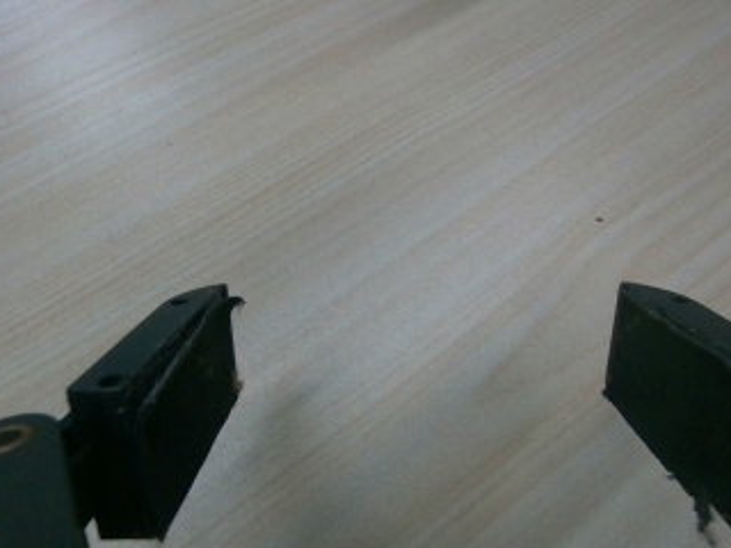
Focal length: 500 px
**Question:** is the spot at pixel (725, 293) further away than 80 millimetres from cam
**Answer:** yes

**Question:** is the spot at pixel (396, 448) further away than 170 millimetres from cam
**Answer:** no

**Question:** is the spot at pixel (437, 471) further away than 50 millimetres from cam
**Answer:** yes

**Question:** is the spot at pixel (574, 165) further away than 300 millimetres from cam
**Answer:** no

**Question:** is the spot at pixel (601, 119) further away than 370 millimetres from cam
**Answer:** no

